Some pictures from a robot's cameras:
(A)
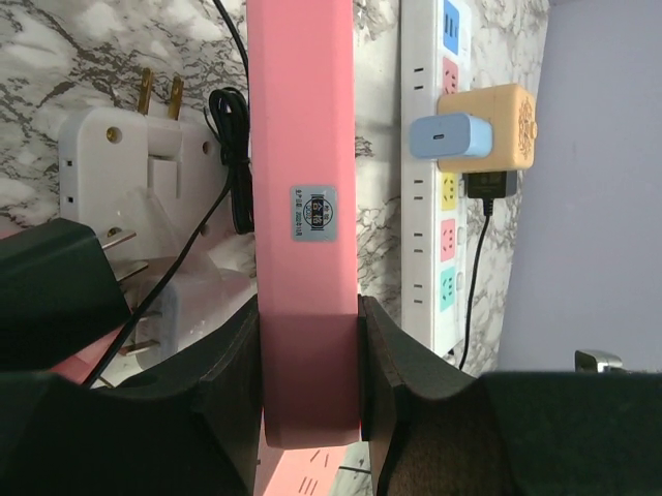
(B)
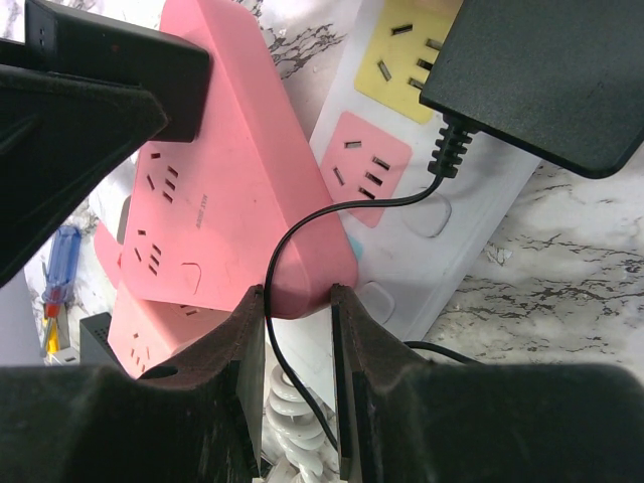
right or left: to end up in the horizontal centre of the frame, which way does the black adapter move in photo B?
left
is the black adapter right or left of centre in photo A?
left
